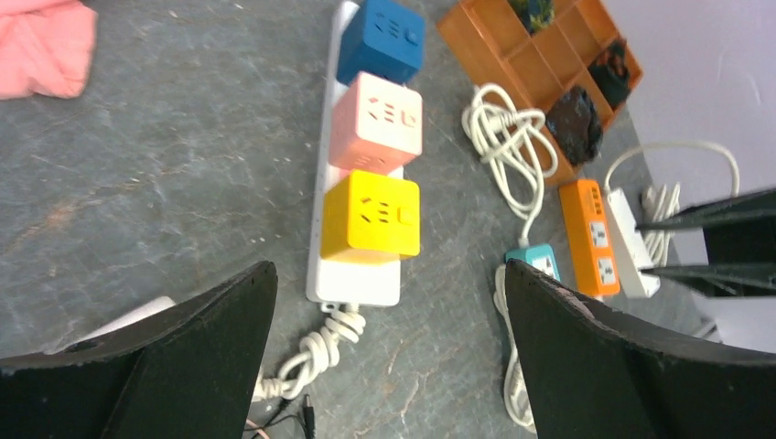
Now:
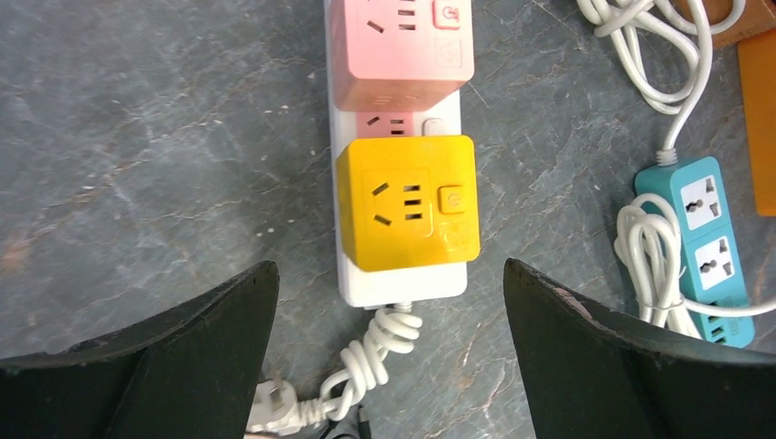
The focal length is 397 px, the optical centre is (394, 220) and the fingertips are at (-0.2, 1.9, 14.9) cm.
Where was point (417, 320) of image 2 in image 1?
[364, 320]
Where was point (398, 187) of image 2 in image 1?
[376, 201]
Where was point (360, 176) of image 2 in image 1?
[356, 189]
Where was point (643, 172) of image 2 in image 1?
[510, 252]
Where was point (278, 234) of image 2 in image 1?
[267, 244]
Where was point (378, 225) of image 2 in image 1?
[363, 220]
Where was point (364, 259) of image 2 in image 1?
[352, 240]
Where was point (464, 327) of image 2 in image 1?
[391, 342]
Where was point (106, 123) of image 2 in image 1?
[163, 141]
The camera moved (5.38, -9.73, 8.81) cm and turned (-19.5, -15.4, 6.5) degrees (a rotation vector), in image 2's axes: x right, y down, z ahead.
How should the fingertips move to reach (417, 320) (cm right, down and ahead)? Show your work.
Match in image 1: (364, 320)
Lens distortion: small
Without the rotation = (364, 320) rotated by (19.5, 15.4, -6.5) degrees = (476, 179)
Parallax in y = 179 - 320 = -141 px
Pixels from centre = 179 - 220 = -41 px
Depth = (focal length × move down - pixels from centre × move ahead) / parallax = (397 × (-9.73) - (-41) × 8.81) / (-141) = (-3862.81 - (-361.21)) / (-141) = -3501.6 / (-141) = 24.8 cm
Right of the camera = (x - centre x) × depth / focal length = (417 - 394) × 24.8 / 397 = 1.4 cm
Down from the camera = (y - centre y) × depth / focal length = (320 - 220) × 24.8 / 397 = 6.2 cm
Offset = (right, down, depth) - fingertips = (1.4, 6.2, 24.8) - (-0.2, 1.9, 14.9) = (1.6, 4.3, 9.9) cm
If I closed now, would that point be between the fingertips? no
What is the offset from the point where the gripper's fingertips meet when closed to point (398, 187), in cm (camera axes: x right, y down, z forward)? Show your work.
Match in image 1: (376, 201)
Lens distortion: small
Without the rotation = (376, 201) rotated by (19.5, 15.4, -6.5) degrees = (477, 51)
Parallax in y = 51 - 187 = -136 px
Pixels from centre = 51 - 220 = -169 px
Depth = (focal length × move down - pixels from centre × move ahead) / parallax = (397 × (-9.73) - (-169) × 8.81) / (-136) = (-3862.81 - (-1488.89)) / (-136) = -2373.92 / (-136) = 17.5 cm
Right of the camera = (x - centre x) × depth / focal length = (398 - 394) × 17.5 / 397 = 0.2 cm
Down from the camera = (y - centre y) × depth / focal length = (187 - 220) × 17.5 / 397 = -1.5 cm
Offset = (right, down, depth) - fingertips = (0.2, -1.5, 17.5) - (-0.2, 1.9, 14.9) = (0.4, -3.4, 2.6) cm
If I closed now, would that point be between the fingertips? no
